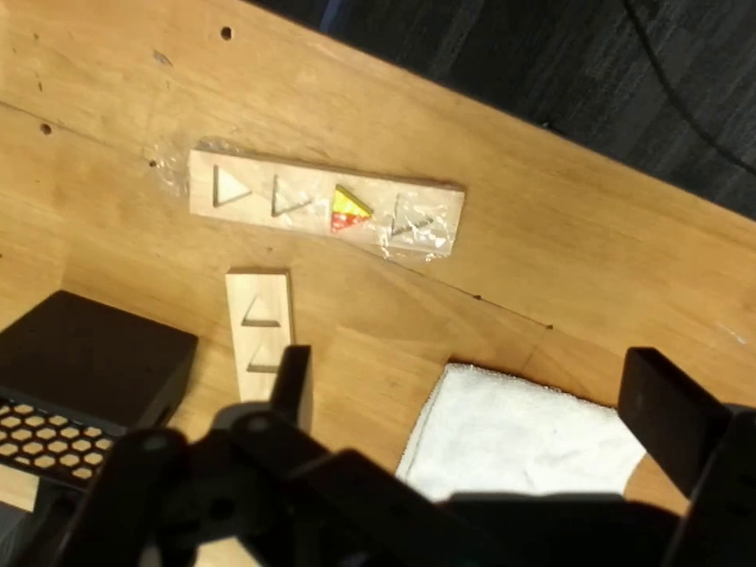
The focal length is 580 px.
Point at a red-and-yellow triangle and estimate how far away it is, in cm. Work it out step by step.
Location: (350, 211)
Opposite edges: (331, 208), (369, 208)
Size in pixels = 369 - 331 = 38 px
Actual size: about 3.0 cm
Distance from the camera = focal length * actual size / size in pixels = 580 * 3.0 / 38 = 45.8 cm
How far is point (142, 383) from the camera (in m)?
0.461
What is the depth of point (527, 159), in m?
0.438
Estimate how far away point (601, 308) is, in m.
0.483
